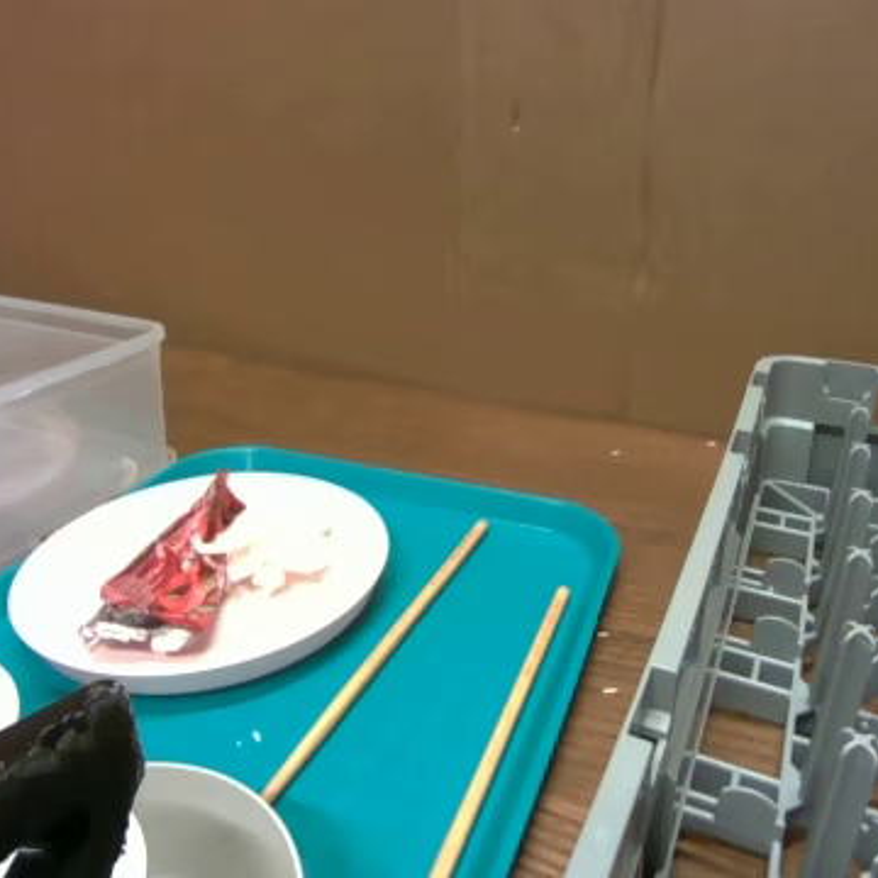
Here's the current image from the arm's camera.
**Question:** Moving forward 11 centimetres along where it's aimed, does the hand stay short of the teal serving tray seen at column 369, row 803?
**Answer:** Yes.

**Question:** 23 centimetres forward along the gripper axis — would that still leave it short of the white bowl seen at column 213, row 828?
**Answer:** No.

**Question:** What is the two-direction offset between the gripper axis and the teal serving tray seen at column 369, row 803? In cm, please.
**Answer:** Left 5.5 centimetres, then down 18.2 centimetres.

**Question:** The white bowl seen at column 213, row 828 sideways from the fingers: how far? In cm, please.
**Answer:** Left 9.7 centimetres.

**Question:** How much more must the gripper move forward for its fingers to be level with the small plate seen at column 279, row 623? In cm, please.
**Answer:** 24.4 centimetres.

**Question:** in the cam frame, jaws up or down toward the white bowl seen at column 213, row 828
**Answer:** Down.

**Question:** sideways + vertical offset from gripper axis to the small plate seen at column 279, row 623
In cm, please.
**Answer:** Left 11.7 centimetres, then down 17.5 centimetres.

